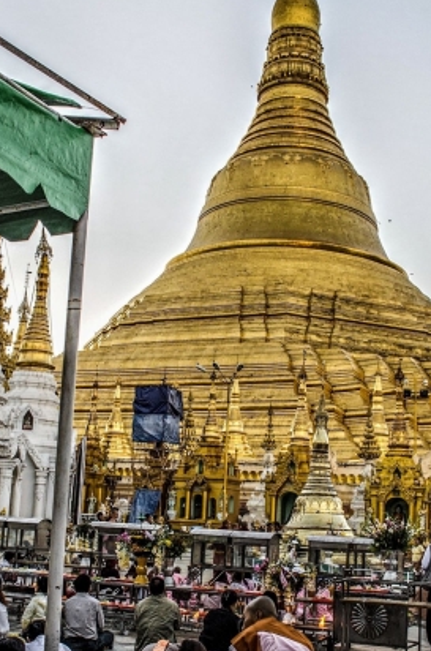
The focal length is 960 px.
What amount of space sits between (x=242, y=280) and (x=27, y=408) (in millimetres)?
19276

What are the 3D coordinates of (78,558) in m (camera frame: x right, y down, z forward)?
(-2.49, 4.22, 17.30)

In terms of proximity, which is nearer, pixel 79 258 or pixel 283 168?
pixel 79 258

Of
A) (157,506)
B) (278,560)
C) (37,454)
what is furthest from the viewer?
(157,506)

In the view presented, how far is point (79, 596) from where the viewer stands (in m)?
10.1

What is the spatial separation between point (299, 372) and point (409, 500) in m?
9.89

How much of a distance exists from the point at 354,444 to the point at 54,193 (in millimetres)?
31316

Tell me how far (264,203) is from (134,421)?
22.3 metres

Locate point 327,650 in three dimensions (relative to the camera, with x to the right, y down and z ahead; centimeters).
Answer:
(132, 382, 1118)

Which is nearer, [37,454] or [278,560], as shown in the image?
[278,560]

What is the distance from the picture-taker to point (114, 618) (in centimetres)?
1266

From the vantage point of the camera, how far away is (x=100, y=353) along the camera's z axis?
145 ft

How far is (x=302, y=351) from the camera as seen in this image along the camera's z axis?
132 feet

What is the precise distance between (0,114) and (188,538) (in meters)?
14.7

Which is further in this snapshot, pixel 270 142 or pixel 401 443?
pixel 270 142

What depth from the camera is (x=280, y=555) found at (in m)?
16.7

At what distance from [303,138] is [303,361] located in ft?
54.8

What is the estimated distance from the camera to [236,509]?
3179 cm

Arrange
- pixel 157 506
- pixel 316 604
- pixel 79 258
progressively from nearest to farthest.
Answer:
1. pixel 79 258
2. pixel 316 604
3. pixel 157 506

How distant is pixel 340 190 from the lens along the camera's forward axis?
4934 cm

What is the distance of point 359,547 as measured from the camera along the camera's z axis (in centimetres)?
1595

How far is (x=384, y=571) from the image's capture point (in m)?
18.0

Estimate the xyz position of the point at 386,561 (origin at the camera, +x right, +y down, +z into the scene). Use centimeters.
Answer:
(367, 508, 2050)
